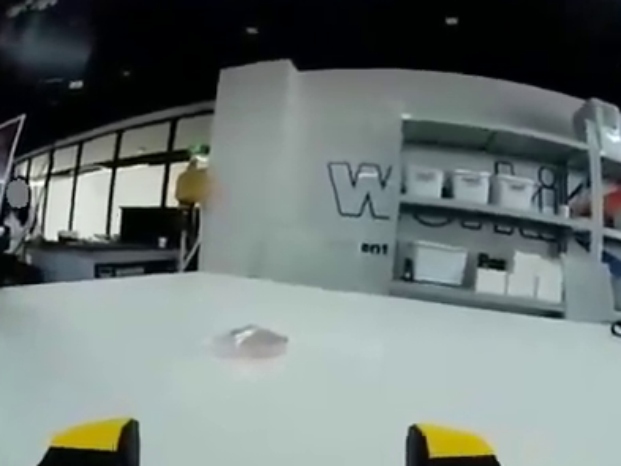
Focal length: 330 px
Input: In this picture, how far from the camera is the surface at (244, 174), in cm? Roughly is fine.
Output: About 298 cm.
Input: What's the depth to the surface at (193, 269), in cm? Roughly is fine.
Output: About 301 cm.
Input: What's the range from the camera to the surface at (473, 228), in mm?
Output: About 2687 mm.
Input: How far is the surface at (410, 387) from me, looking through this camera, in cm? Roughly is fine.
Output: About 33 cm.
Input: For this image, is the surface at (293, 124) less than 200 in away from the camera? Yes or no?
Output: Yes.
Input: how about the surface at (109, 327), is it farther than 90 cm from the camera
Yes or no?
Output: No.
